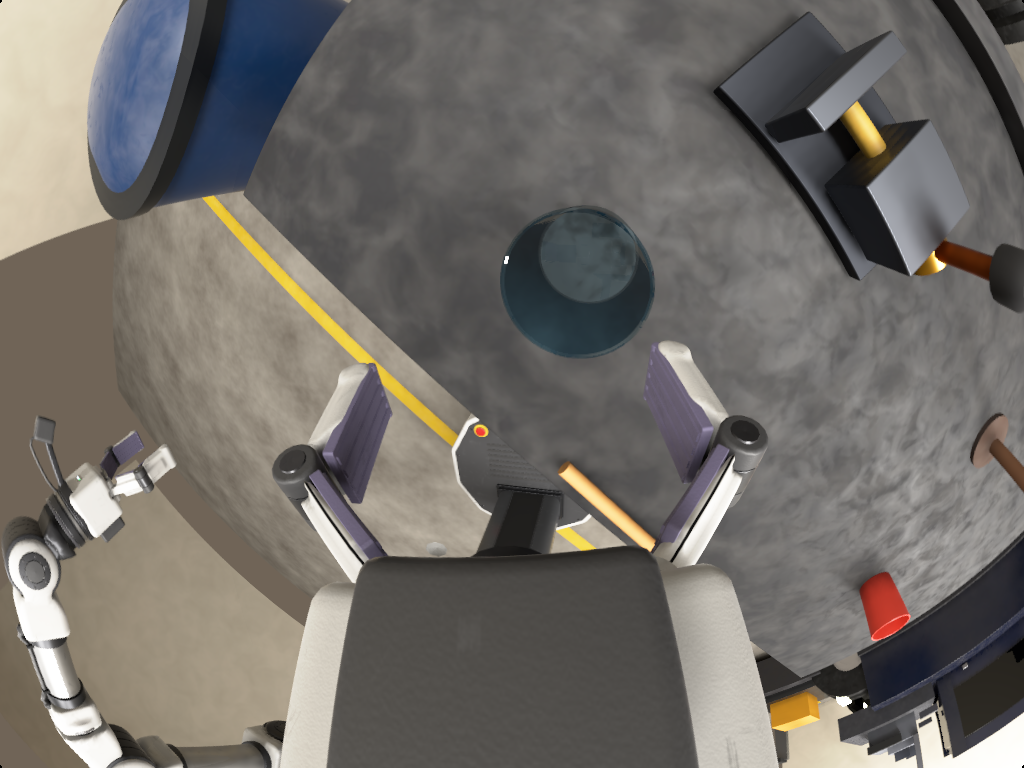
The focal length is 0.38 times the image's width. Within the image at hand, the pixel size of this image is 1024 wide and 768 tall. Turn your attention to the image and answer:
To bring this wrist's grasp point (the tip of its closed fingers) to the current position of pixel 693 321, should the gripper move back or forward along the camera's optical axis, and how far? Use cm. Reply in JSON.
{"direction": "forward", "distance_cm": 13.8}

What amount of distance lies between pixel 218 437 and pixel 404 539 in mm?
1607

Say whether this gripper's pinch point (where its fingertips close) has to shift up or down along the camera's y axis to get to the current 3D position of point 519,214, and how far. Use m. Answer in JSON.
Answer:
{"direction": "up", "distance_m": 0.125}

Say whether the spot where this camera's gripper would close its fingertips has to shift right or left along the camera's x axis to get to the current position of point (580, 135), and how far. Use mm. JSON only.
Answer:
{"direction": "right", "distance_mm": 48}

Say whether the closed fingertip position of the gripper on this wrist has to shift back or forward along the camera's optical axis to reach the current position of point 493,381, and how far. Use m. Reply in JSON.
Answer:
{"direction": "forward", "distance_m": 0.206}

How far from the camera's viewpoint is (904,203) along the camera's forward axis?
0.127 meters

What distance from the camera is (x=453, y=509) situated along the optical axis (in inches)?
72.09

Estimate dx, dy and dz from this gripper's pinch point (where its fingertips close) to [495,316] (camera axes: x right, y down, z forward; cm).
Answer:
(-1.5, -5.4, 17.7)

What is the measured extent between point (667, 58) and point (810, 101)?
0.115m

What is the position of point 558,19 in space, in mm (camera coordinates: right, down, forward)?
(34, -266, 190)

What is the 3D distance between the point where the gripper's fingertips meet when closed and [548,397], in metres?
0.203

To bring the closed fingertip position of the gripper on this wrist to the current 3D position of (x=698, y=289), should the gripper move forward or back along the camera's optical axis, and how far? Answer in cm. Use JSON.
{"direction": "forward", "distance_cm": 12.6}

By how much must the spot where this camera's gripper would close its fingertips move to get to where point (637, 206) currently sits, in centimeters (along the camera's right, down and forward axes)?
(8.9, -12.6, 11.1)

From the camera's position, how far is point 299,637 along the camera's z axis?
147.39 inches

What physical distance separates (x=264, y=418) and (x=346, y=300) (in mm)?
1078

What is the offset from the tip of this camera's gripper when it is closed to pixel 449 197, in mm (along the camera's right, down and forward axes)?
(-50, -145, 139)

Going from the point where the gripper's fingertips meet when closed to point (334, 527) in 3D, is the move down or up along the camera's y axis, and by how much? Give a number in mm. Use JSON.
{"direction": "down", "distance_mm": 35}

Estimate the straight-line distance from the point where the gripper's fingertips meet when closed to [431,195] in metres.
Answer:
0.215

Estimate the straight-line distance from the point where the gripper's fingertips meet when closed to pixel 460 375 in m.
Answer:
0.217

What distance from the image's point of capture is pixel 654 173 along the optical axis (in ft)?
0.763
